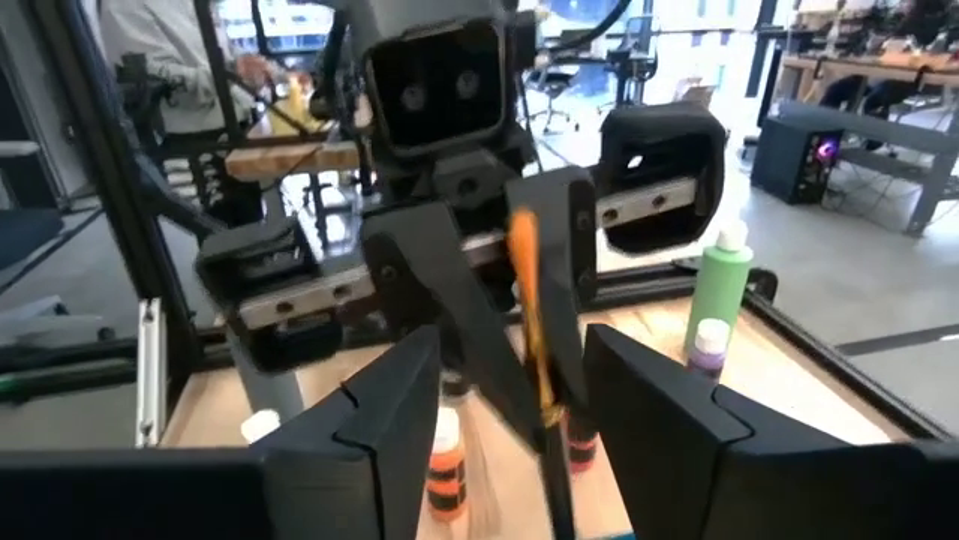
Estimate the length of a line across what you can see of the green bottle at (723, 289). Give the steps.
Actual size ≈ 4.8 cm
Endpoints: (697, 283), (742, 294)
Size in pixels = √((742 − 697)² + (294 − 283)²) = 46 px
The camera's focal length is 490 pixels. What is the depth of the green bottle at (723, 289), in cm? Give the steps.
Distance from the camera = focal length × actual size / size in pixels = 490 × 4.8 / 46 = 51.1 cm
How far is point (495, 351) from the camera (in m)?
0.127
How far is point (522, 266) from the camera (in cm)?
13.6
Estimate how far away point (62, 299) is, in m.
2.359
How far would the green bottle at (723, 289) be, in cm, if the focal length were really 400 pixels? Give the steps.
Distance from the camera = focal length × actual size / size in pixels = 400 × 4.8 / 46 = 41.7 cm
